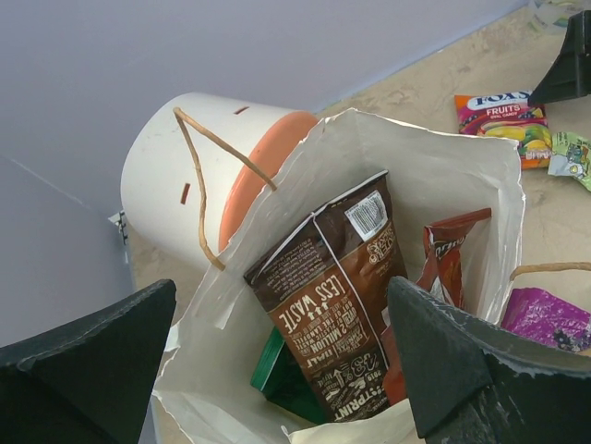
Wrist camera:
**Sideways, where's the dark brown packet at x=325, y=302 compared to the fingertips in inches?**
right: 1.2 inches

**how far ahead of the gripper tips is the dark brown packet at x=325, y=302 along its axis
Report lengths in inches.**
3.3 inches

